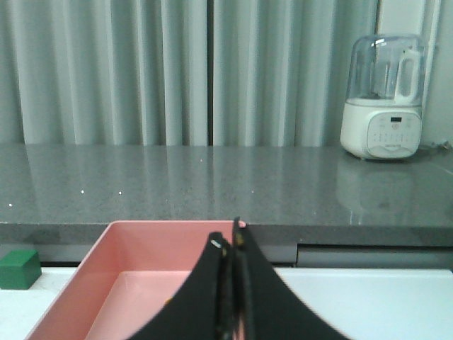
How long is the white appliance at pixel (x=381, y=127) please? Give it in centimetres. Return JSON.
Answer:
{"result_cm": 34.1}
How far apart, point to point, are the pink bin at pixel (x=139, y=262) and the green cube at pixel (x=21, y=265)? Give it in centimetres. Return JSON.
Answer:
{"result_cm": 19.0}
Is the green cube farther from the camera than the white appliance at pixel (x=381, y=127), or is it the other way around? Return JSON.
Answer:
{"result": "white appliance"}
